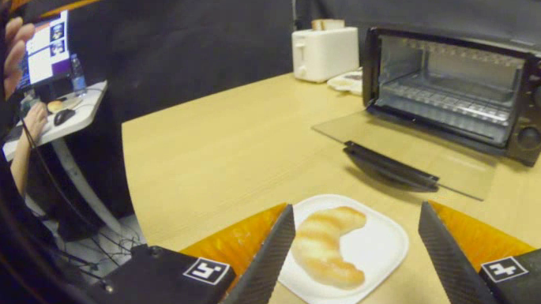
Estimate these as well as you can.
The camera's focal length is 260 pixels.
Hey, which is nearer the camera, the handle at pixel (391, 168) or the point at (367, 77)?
The handle at pixel (391, 168) sits closer.
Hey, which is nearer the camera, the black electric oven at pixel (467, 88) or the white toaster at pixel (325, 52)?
The black electric oven sits closer.
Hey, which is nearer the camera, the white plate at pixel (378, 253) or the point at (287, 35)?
The white plate at pixel (378, 253) sits closer.
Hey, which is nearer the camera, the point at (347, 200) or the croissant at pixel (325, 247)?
The croissant at pixel (325, 247) sits closer.
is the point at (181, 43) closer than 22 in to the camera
No.
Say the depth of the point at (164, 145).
The camera is 528 mm from the point at (164, 145).
